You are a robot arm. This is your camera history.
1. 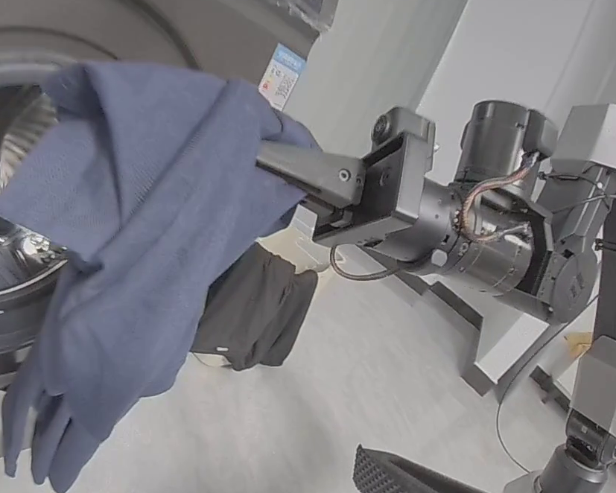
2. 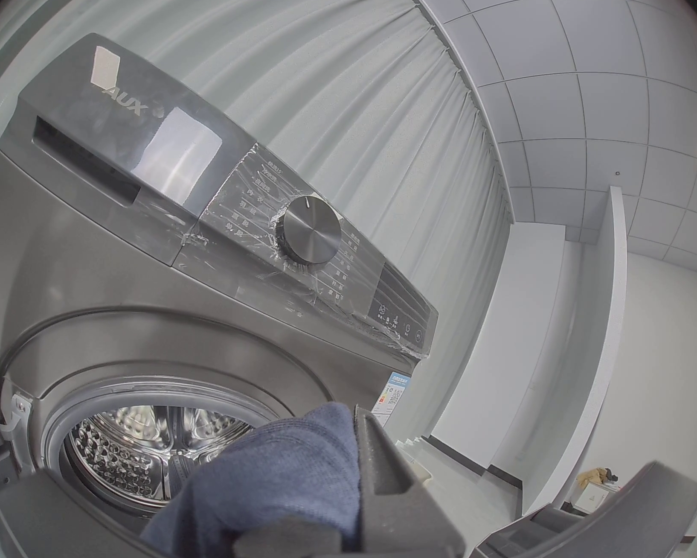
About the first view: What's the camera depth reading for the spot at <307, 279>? 93.9 cm, roughly.
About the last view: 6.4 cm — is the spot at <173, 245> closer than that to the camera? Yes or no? No.
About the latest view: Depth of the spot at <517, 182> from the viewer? Maybe 202.2 cm.
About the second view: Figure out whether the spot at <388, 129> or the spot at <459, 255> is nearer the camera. The spot at <388, 129> is in front.
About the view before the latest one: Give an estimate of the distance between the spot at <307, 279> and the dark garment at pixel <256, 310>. Around 17.2 cm.
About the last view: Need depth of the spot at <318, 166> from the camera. About 80.7 cm from the camera.
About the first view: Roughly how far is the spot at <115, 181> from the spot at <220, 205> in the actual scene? 5.4 cm
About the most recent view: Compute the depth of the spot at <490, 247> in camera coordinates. It's roughly 202.8 cm from the lens.
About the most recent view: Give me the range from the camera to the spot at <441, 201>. Close to 132.3 cm.
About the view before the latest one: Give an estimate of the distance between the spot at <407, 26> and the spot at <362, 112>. I get 47.1 cm.
